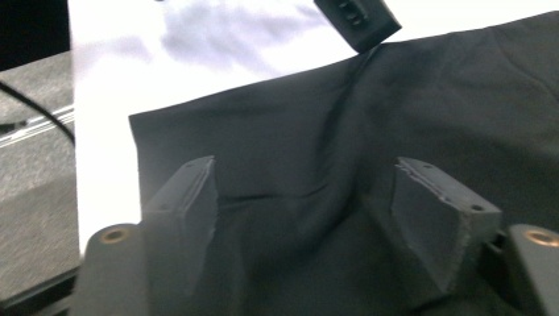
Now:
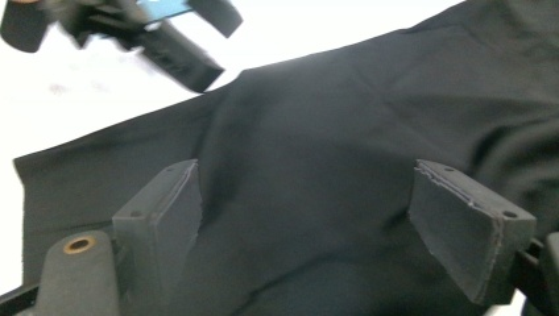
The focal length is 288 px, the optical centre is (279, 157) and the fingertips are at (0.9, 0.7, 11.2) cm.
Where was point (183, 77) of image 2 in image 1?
[352, 33]
